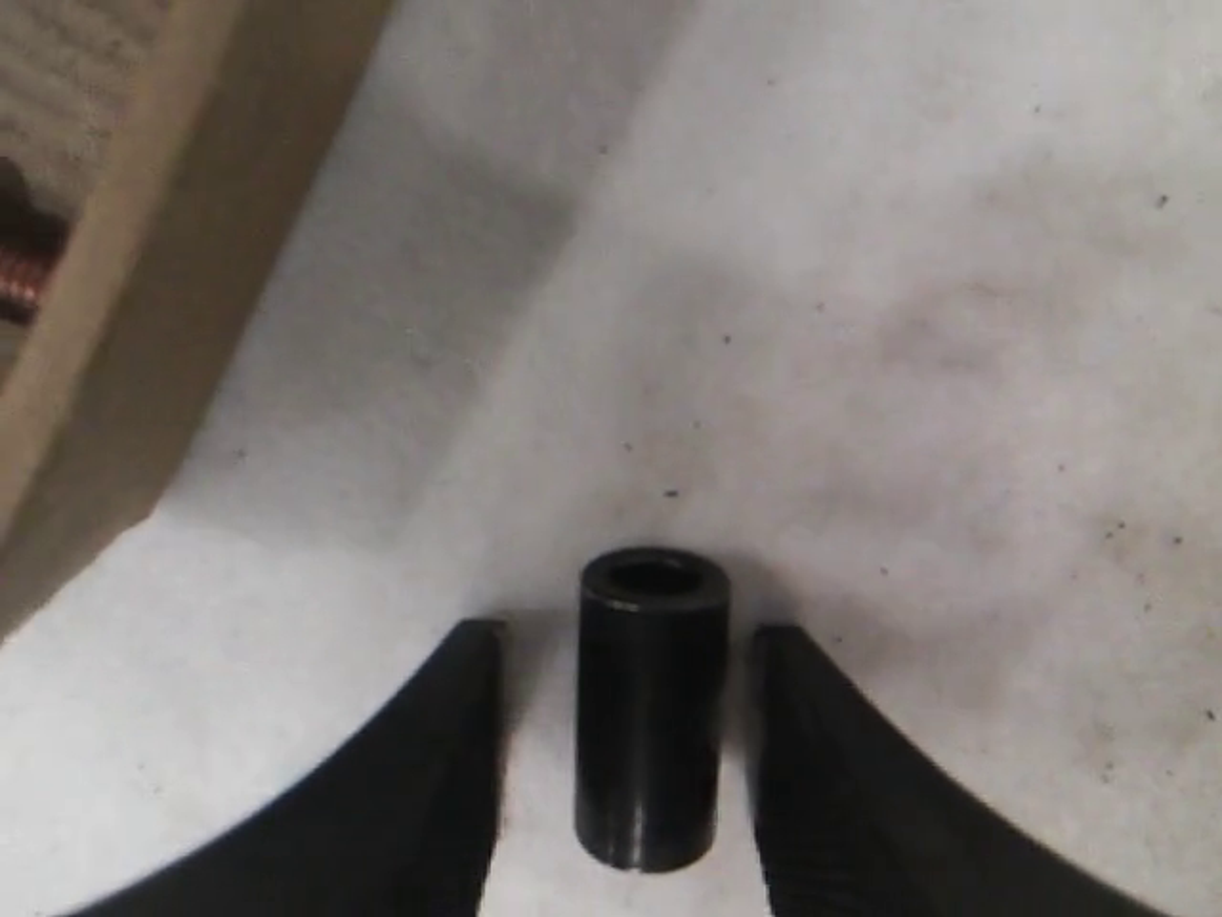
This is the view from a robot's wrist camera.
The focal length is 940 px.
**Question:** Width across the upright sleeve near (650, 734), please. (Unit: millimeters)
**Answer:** 16 millimeters

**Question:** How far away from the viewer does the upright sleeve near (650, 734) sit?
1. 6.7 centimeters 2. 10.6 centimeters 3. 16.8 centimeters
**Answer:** 2

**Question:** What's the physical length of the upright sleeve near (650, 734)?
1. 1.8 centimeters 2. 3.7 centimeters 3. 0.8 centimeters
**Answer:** 2

